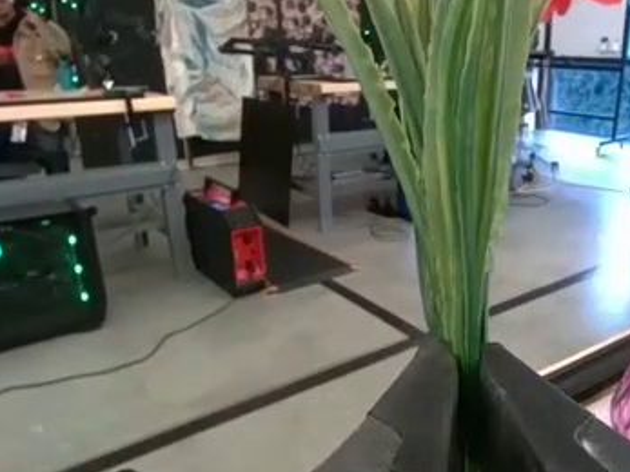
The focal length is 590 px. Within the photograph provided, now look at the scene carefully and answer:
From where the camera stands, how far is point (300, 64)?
3.782 metres

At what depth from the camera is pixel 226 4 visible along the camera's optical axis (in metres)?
4.744

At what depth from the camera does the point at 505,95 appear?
9.4 cm

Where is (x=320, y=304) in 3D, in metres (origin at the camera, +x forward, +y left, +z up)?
(2.543, -0.032, -0.293)

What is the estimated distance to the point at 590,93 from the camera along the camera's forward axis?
5.105m

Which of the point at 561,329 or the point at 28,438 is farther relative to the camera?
the point at 561,329

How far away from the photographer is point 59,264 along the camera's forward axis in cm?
239.1

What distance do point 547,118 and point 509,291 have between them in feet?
11.633

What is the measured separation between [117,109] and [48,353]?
3.229 feet

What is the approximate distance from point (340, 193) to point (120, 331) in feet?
6.233

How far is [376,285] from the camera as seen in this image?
8.792 feet

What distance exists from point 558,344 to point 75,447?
163.3cm

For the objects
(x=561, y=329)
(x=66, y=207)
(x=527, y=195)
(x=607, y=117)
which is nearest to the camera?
(x=561, y=329)

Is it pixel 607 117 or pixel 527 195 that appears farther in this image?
pixel 607 117

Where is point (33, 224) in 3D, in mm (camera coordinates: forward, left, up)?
(2341, 1011, 38)

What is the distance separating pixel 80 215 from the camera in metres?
2.401

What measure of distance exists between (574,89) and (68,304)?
4687 millimetres

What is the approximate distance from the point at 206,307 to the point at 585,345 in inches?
61.32

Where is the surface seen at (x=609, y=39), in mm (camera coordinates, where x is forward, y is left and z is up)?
(4886, -2568, 1736)

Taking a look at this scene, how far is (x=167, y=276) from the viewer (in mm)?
2962

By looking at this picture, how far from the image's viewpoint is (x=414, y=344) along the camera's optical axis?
2.141 meters

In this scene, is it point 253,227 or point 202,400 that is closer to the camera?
point 202,400

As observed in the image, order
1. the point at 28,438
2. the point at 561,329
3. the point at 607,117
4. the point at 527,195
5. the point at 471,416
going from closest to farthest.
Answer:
1. the point at 471,416
2. the point at 28,438
3. the point at 561,329
4. the point at 527,195
5. the point at 607,117
